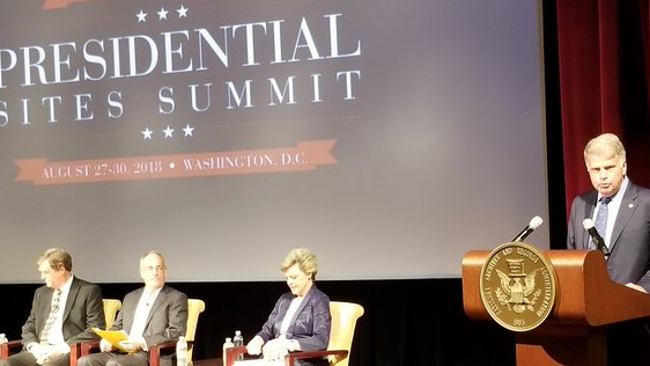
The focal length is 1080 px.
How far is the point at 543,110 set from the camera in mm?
5995

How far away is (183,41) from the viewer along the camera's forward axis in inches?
264

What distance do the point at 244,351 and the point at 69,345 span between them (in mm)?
1057

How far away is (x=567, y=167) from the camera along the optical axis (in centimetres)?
527

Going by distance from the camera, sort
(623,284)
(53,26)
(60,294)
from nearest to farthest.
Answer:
(623,284)
(60,294)
(53,26)

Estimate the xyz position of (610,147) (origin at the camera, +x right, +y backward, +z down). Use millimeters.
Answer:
(986, -3784, -121)

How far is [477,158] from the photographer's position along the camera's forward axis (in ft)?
20.1

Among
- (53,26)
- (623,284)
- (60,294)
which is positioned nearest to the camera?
(623,284)

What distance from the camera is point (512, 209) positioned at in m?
6.06

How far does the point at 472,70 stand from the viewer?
20.1 feet

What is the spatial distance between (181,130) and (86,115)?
2.17 ft

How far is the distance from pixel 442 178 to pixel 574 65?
1137 millimetres

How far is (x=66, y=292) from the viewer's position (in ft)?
19.1

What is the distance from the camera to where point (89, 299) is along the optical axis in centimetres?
578

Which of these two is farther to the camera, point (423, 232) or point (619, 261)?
point (423, 232)

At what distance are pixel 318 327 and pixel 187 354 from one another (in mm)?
743

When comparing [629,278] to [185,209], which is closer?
[629,278]

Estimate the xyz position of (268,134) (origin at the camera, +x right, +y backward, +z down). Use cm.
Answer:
(-34, -654, -29)

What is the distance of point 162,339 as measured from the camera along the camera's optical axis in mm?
5422

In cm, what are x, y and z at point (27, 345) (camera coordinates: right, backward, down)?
(-161, -575, 88)

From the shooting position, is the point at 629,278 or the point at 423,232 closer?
the point at 629,278

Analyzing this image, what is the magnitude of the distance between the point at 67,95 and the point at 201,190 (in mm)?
1099

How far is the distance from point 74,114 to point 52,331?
5.50 ft
